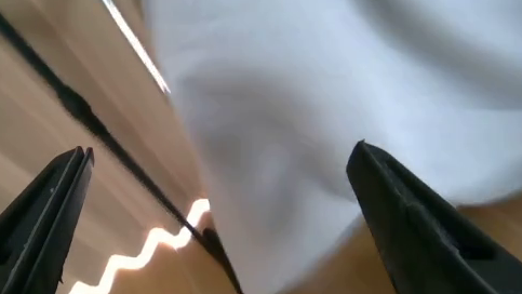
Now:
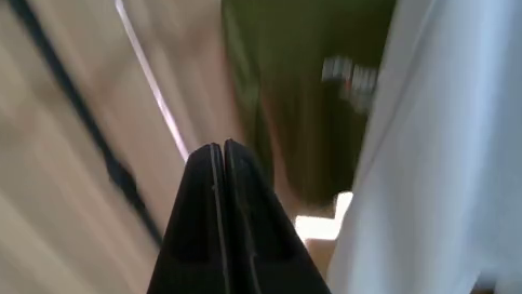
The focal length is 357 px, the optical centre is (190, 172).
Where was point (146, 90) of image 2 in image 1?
[102, 12]
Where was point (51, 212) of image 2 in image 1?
[30, 149]
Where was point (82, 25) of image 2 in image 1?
out of view
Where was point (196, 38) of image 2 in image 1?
out of view
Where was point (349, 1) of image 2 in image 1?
out of view
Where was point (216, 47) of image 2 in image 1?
out of view
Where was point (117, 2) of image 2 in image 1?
out of view
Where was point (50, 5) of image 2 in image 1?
out of view
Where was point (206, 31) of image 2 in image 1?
out of view
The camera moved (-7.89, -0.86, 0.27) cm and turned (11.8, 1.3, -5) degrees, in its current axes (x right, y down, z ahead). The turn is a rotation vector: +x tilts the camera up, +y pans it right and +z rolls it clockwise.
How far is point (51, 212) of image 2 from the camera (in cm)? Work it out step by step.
Same point in image 1: (30, 149)
Lens distortion: small
With the camera's turn undone = (30, 149) rotated by (-11.8, -1.3, 5) degrees = (19, 208)
Parallax in x = 19 - 51 = -32 px
Pixels from centre = 19 - 190 = -171 px
Depth = (focal length * move right - pixels from centre * move ahead) / parallax = (357 * (-7.89) - (-171) * 0.27) / (-32) = (-2816.73 - (-46.17)) / (-32) = -2770.56 / (-32) = 86.6 cm
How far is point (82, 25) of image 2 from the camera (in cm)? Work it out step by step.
Same point in image 1: out of view, so can't triangulate
Depth by eye: about 67.1 cm
